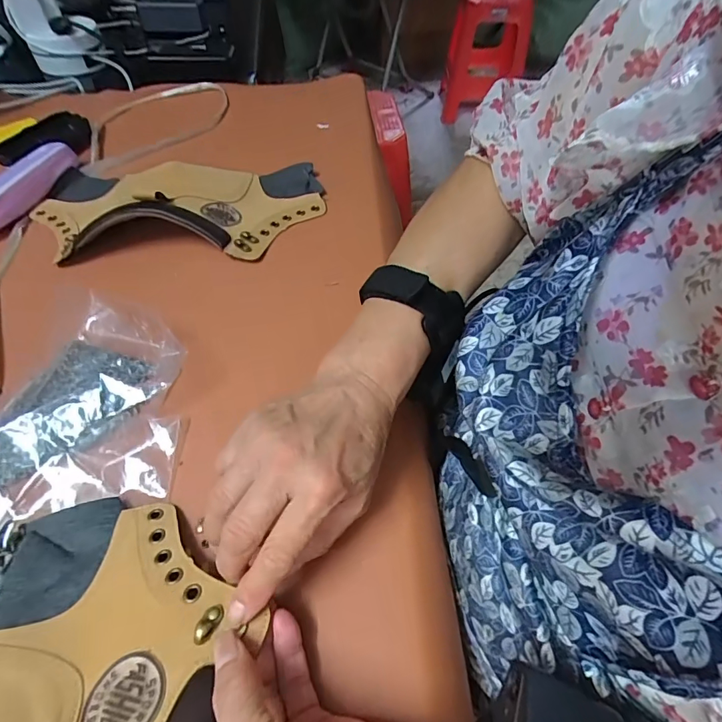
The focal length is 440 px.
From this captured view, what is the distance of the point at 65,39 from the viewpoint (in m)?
0.625

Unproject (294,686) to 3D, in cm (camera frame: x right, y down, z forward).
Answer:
(-3.3, 16.0, 21.7)

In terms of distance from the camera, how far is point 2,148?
0.476 m

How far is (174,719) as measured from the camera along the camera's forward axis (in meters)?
0.194

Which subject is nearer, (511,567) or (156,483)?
(511,567)

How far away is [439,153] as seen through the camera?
1.735m

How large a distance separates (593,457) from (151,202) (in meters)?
0.402

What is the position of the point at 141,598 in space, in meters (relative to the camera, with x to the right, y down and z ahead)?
(-0.118, 0.128, 0.236)

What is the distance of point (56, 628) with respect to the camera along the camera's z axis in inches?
9.03

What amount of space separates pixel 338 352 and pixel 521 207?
5.78 inches

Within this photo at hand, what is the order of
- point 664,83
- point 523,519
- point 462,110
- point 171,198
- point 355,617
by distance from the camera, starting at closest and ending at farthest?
point 664,83
point 523,519
point 355,617
point 171,198
point 462,110

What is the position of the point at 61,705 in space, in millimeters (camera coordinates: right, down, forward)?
(-137, 157, 201)

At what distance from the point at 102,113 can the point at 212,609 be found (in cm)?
61.9

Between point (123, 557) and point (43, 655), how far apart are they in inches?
2.10

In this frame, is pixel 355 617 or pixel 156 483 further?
pixel 156 483

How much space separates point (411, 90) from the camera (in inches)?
69.34

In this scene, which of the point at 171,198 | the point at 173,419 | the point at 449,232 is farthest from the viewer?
the point at 171,198

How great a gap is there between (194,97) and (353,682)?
2.189 feet

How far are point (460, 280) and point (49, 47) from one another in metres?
0.741

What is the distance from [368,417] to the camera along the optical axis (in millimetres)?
250

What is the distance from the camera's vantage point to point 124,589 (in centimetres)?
24.2

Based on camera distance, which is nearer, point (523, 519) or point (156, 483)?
point (523, 519)

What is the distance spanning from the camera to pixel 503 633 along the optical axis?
0.874 feet
